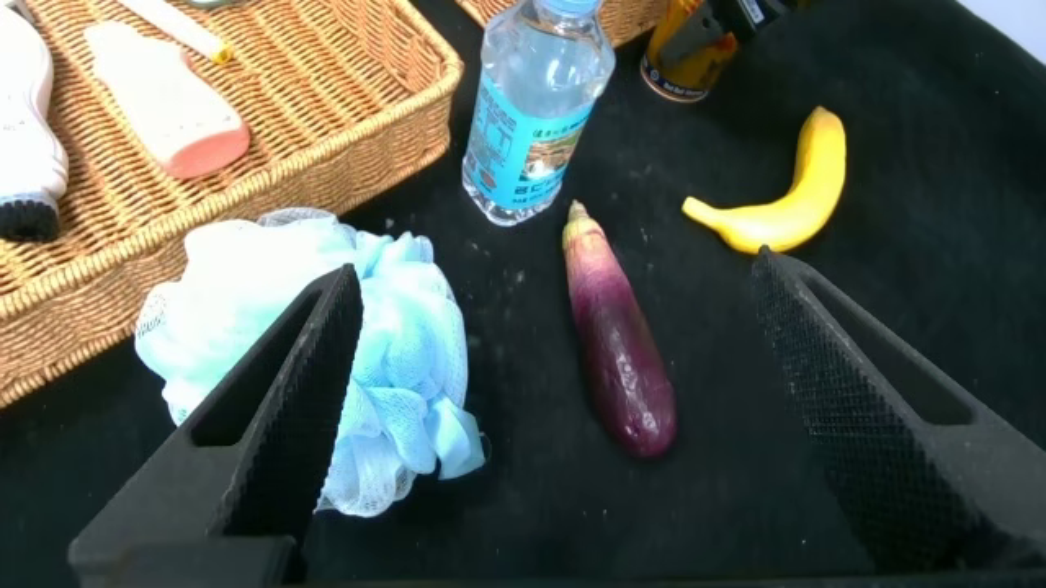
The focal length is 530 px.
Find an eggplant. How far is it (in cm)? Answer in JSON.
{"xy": [630, 386], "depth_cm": 28.7}
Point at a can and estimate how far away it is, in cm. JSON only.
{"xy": [692, 48], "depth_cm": 37.9}
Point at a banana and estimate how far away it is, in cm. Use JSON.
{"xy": [778, 222], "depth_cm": 37.3}
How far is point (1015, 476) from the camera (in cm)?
6.8
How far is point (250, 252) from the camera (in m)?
0.193
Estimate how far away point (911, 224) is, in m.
0.433
